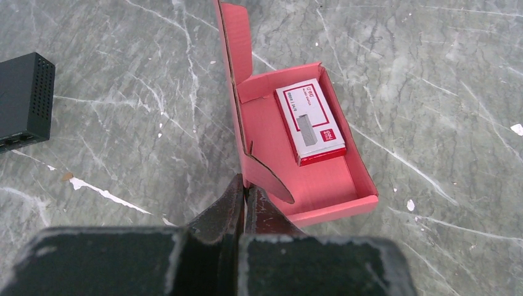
Is the measured width of the small red-and-white carton at 312,131 above 2.4 inches? Write 1 for yes and 0 for no.
0
To reach the small red-and-white carton at 312,131 in this image, which way should the paper box at 322,191 go vertically?
Up.
